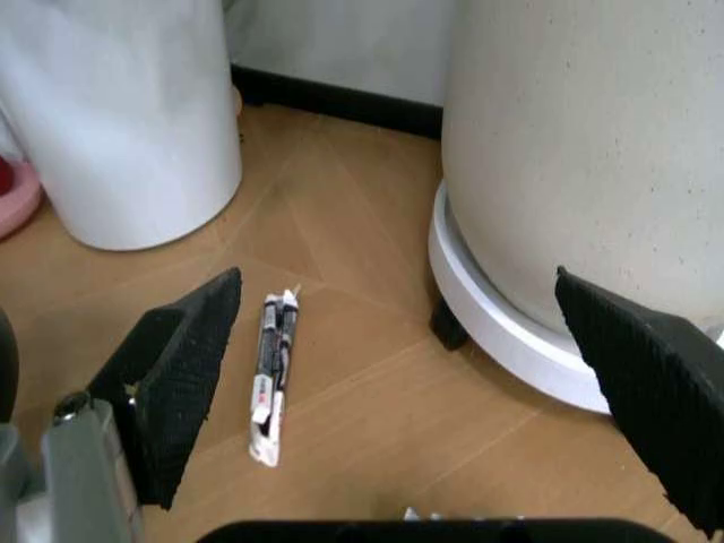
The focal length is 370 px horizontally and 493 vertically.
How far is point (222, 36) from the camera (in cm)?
61.7
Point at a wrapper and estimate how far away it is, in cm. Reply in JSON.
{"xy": [272, 373], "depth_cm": 46.5}
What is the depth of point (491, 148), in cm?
37.0
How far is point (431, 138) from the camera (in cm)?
88.4
